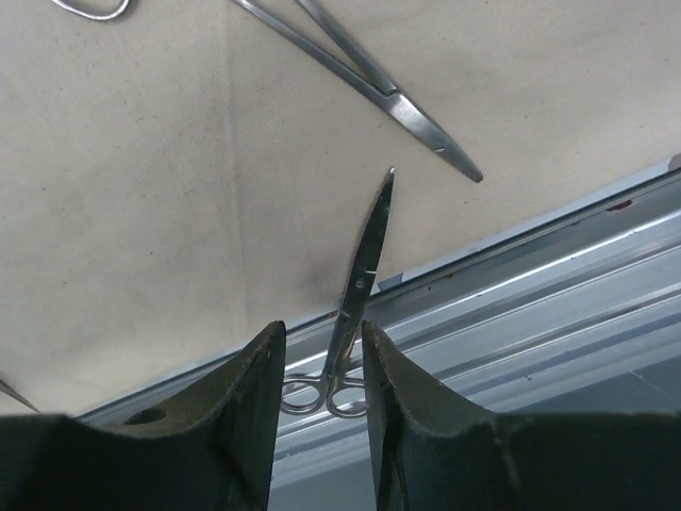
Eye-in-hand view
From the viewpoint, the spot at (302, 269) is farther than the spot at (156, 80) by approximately 1.7 inches.
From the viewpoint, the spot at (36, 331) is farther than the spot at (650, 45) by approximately 1.9 inches.
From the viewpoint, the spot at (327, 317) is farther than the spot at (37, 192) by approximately 1.7 inches.
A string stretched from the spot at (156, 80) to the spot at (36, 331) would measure 4.7 inches.
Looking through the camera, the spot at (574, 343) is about 7.7 inches away.
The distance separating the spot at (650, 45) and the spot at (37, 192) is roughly 7.7 inches.
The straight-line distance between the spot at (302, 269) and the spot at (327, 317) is 1.1 inches.
